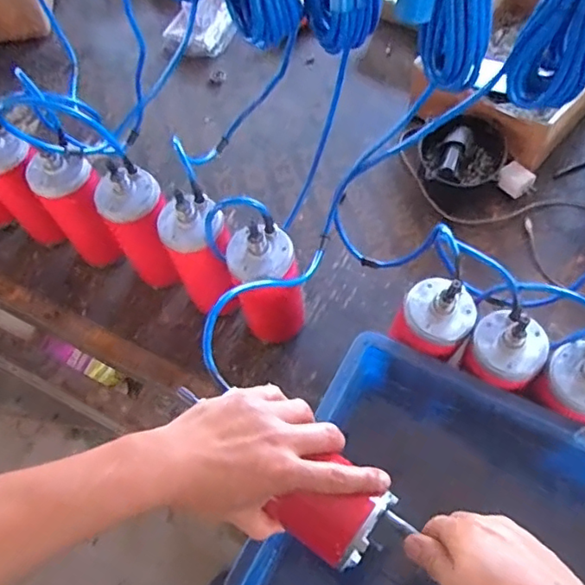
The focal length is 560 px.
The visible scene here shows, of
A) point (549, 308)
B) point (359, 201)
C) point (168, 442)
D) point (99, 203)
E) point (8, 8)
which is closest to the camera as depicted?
point (168, 442)

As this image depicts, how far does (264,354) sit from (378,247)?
0.225 meters

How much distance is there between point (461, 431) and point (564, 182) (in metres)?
0.453

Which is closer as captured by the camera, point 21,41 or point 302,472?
point 302,472

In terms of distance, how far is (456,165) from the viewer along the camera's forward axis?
0.791 meters

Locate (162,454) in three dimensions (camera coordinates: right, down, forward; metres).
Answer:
(-0.093, 0.118, 0.399)

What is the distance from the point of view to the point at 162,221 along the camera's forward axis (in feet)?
2.082

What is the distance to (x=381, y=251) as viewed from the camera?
79.1cm

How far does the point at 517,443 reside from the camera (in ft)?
1.897

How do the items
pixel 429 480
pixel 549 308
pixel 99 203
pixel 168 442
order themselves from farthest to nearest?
1. pixel 549 308
2. pixel 99 203
3. pixel 429 480
4. pixel 168 442

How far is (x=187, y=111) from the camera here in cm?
97.8

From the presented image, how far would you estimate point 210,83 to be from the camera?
1005 mm

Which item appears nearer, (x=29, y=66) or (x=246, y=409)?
(x=246, y=409)

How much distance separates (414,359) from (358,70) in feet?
1.984

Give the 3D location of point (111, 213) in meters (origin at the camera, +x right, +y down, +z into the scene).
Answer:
(-0.208, -0.090, 0.667)

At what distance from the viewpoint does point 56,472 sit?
0.375 metres

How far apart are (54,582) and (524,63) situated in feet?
4.719

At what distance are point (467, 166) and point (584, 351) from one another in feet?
1.297

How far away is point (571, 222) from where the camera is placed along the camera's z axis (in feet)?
2.575

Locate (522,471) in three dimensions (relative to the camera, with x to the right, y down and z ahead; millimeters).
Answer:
(249, 194, 573)

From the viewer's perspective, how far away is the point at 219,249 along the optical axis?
646mm

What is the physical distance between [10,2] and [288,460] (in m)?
0.964

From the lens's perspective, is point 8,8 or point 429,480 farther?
point 8,8
